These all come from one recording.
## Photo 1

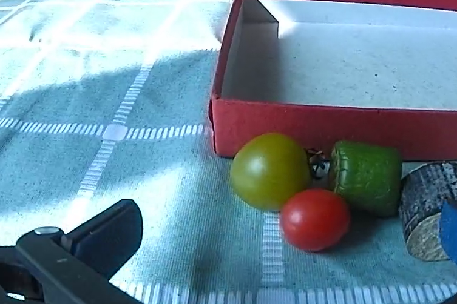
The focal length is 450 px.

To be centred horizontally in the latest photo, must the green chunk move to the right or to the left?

left

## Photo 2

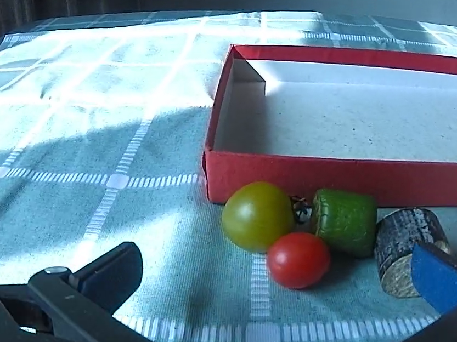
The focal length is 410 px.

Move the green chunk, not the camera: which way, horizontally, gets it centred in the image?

left

